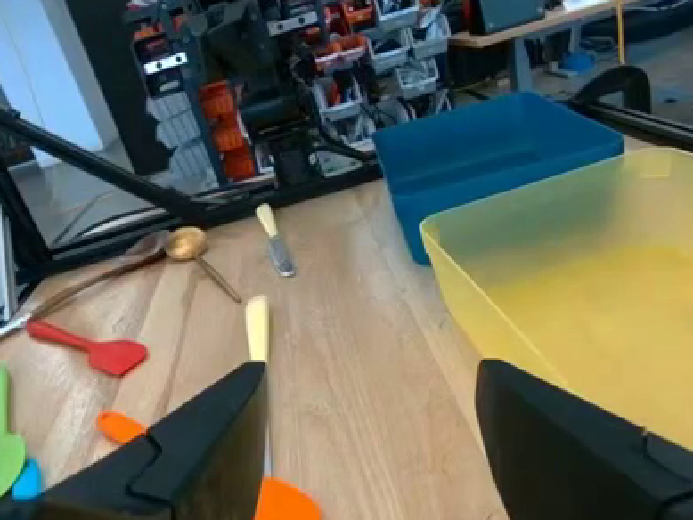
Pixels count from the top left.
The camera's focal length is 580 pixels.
**Determine whether the point at (11, 378) is positioned at a distance of less than 100 cm from the camera.**
yes

**Can you tell how far the point at (554, 225) is from the camera?**
42.8 cm

**Tell which is farther away: the point at (547, 449) or the point at (378, 70).**
the point at (378, 70)

**distance camera the point at (433, 121)**
68.8 cm

**Please verify whether the lens is less than 800 cm from the point at (672, 86).**
yes

